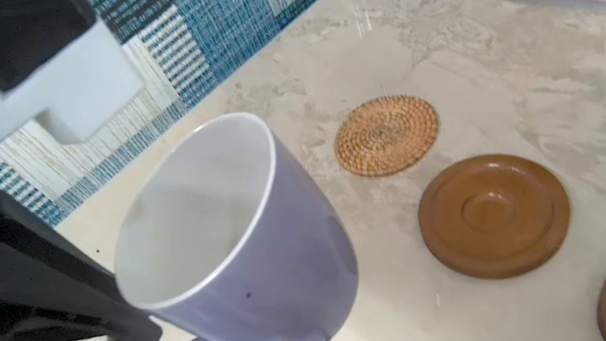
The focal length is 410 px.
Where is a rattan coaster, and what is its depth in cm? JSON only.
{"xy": [385, 135], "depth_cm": 42.7}
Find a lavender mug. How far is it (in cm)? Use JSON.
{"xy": [236, 254], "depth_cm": 13.8}
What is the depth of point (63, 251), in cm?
15.7
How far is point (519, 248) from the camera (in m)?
0.307
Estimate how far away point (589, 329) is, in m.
0.269
